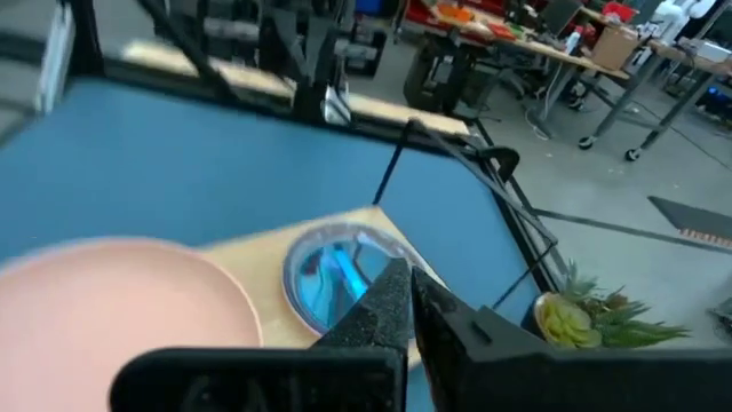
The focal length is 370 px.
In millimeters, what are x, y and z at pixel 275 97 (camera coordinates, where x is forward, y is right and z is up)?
(680, -168, 204)

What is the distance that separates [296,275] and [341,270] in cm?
4.9

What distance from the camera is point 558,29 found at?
10.630ft

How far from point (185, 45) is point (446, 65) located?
2.647 m

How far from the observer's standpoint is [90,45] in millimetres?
570

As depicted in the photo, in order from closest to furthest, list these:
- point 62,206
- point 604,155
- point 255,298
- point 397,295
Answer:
point 397,295 → point 255,298 → point 62,206 → point 604,155

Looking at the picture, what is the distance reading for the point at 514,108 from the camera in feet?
11.963

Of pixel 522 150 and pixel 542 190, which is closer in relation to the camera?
pixel 542 190

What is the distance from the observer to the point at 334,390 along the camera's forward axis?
0.120ft

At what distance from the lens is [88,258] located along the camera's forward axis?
0.266 metres

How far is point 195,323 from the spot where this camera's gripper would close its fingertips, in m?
0.224

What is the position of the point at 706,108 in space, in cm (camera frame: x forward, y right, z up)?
(529.1, 490.2, 145.6)

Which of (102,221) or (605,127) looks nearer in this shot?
(102,221)

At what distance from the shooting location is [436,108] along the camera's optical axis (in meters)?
3.093

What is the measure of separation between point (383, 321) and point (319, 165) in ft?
1.771

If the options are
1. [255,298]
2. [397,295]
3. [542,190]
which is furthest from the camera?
[542,190]

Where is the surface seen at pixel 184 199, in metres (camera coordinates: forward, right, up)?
(0.458, -0.226, 0.012)

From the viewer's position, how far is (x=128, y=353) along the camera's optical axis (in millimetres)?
257

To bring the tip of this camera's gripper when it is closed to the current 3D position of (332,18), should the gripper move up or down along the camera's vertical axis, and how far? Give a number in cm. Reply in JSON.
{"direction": "up", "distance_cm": 19.8}

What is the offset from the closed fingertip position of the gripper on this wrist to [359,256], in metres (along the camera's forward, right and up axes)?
(0.297, -0.018, -0.034)

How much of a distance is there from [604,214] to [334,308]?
2.806 metres

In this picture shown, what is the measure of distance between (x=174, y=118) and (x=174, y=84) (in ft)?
0.297

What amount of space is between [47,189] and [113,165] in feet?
0.244

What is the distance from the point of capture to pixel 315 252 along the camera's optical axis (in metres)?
0.392

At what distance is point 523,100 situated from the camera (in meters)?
3.939

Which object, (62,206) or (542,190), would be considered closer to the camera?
(62,206)

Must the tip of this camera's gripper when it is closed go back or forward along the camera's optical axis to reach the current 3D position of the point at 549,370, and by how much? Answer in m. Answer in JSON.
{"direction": "back", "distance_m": 0.072}
